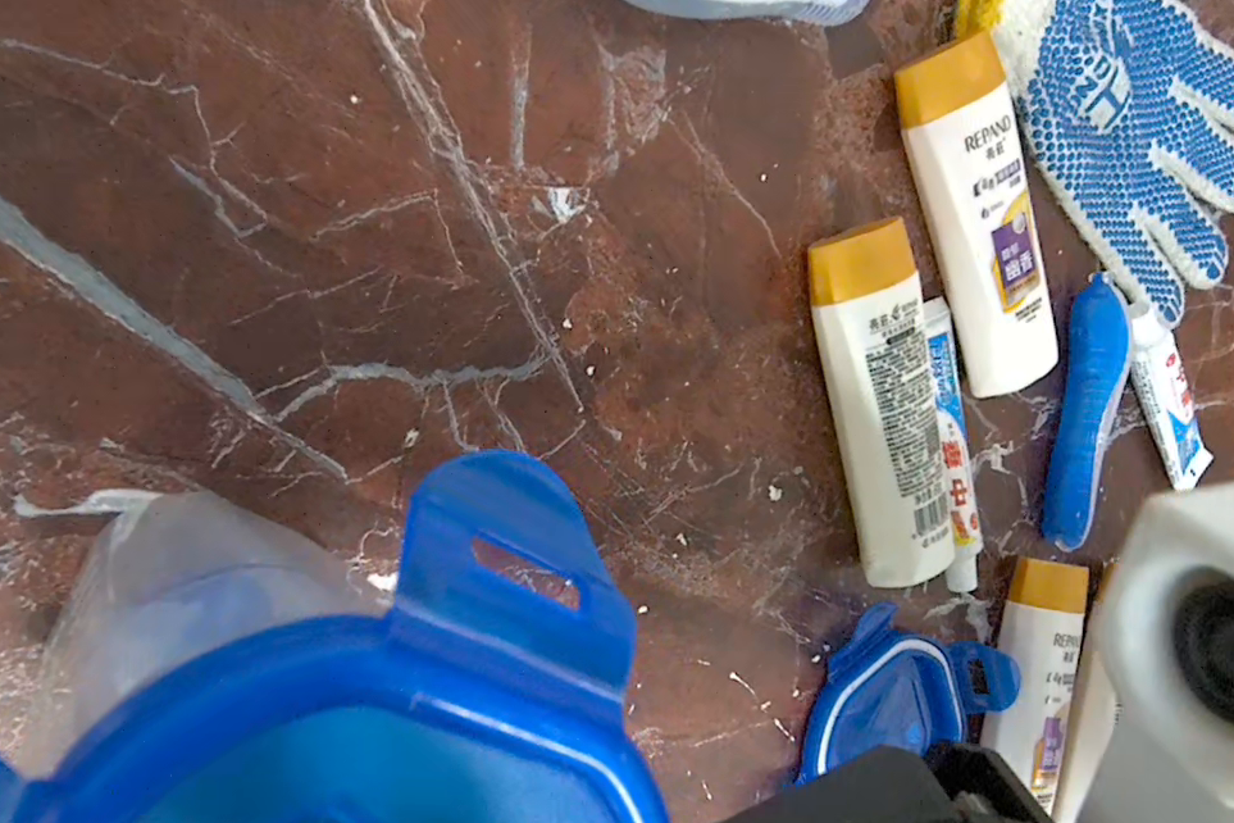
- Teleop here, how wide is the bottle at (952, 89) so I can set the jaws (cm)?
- 3.7 cm
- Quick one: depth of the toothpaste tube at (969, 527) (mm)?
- 332 mm
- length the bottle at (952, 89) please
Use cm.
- 11.8 cm
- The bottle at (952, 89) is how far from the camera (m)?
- 0.294 m
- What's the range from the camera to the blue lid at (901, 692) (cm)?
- 34.7 cm
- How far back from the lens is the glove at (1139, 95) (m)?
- 0.365 m
